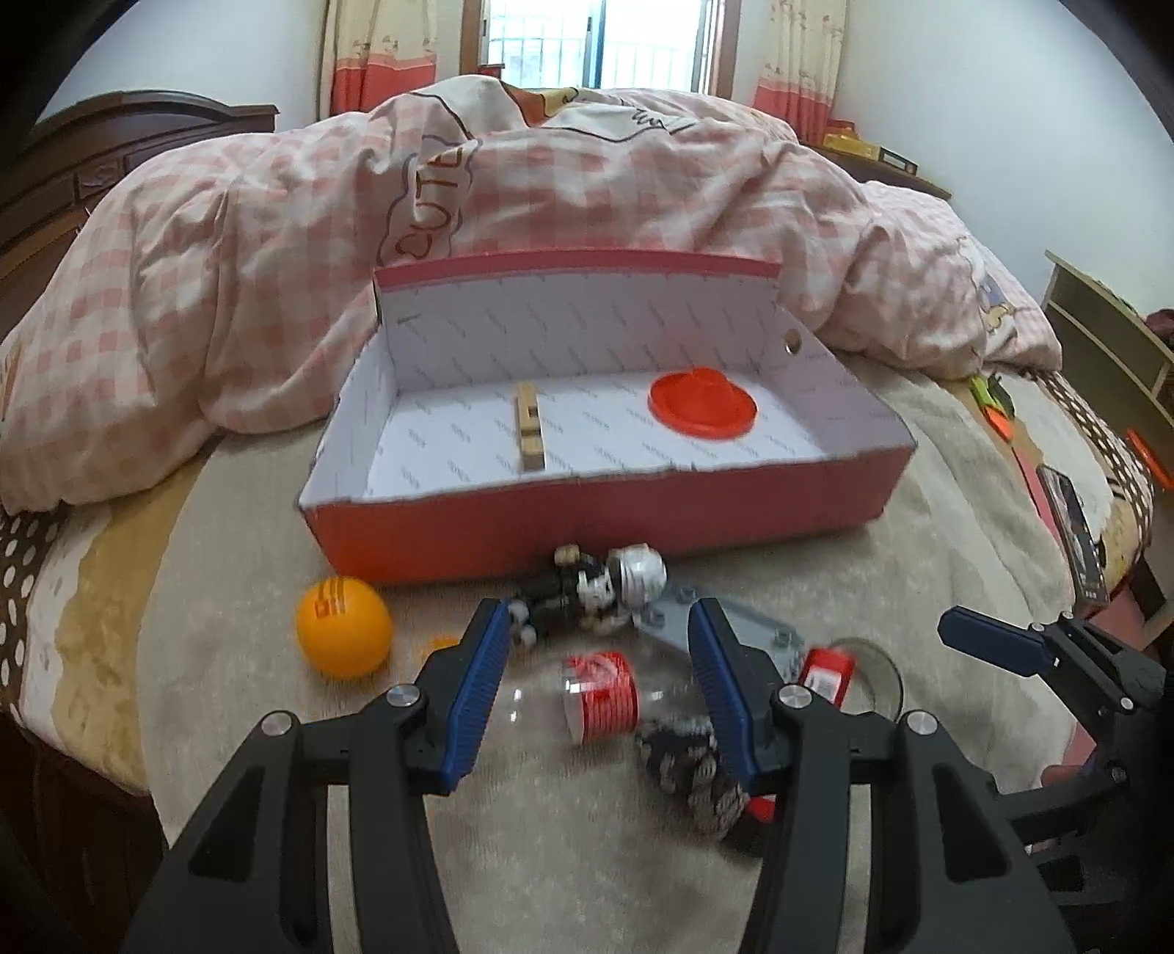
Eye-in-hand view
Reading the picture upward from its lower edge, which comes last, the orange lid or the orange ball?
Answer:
the orange lid
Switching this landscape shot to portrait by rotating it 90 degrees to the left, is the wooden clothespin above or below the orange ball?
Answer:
above
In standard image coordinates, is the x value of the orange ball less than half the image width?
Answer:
yes
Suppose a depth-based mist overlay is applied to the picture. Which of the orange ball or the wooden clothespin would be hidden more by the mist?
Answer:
the wooden clothespin
